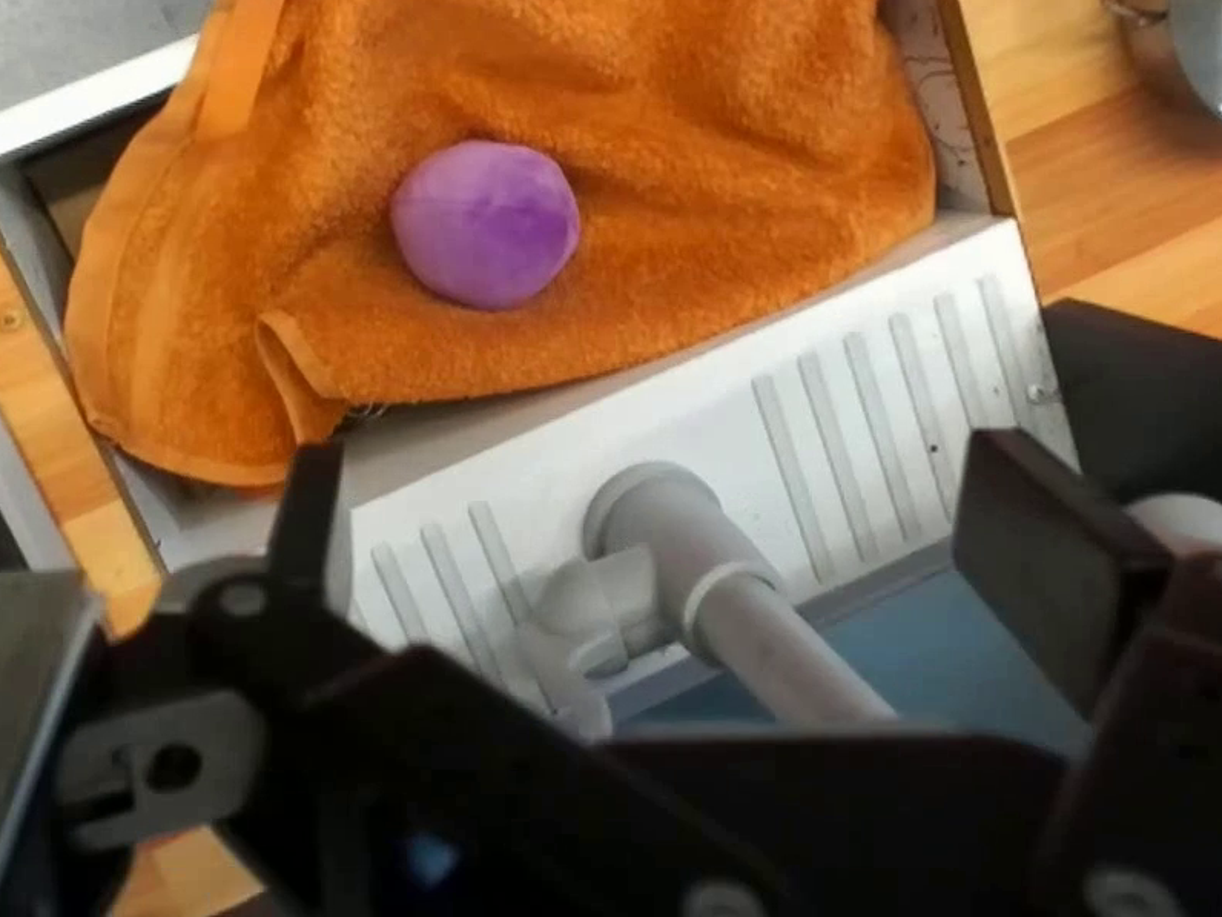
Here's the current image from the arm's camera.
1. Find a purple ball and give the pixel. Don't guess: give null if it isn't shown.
(x=490, y=221)
